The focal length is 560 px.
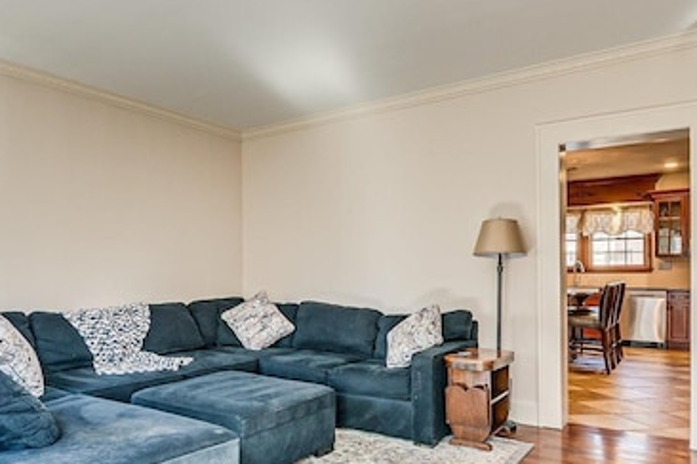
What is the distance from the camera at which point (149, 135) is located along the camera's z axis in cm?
475

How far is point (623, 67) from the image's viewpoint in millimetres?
4102

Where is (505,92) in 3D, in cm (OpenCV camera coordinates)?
(113, -103, 448)

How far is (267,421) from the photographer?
2.82 meters

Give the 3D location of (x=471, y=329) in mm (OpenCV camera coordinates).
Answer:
(875, 735, 4244)

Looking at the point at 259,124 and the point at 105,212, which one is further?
the point at 259,124

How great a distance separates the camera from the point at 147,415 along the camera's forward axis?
2.32 meters

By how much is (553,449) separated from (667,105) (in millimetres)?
2307

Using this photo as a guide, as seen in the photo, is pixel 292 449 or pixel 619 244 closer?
pixel 292 449

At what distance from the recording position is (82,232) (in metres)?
4.09

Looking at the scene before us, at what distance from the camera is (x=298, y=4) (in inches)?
122

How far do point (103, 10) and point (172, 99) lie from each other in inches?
62.9

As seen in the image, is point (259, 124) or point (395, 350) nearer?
point (395, 350)

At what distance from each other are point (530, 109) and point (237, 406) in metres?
3.04

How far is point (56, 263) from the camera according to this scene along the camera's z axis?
152 inches

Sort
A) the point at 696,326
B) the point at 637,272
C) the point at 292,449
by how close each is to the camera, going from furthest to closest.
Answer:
the point at 637,272, the point at 696,326, the point at 292,449

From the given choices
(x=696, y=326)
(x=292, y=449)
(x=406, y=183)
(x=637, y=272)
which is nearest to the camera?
(x=292, y=449)

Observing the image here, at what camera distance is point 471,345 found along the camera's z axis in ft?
13.4

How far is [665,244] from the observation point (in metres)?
8.69

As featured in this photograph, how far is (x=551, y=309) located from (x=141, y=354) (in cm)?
296

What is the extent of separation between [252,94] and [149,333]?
6.86 ft

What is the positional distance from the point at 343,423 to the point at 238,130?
319 centimetres

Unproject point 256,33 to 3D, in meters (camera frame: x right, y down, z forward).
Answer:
(-0.58, -1.20, 3.43)
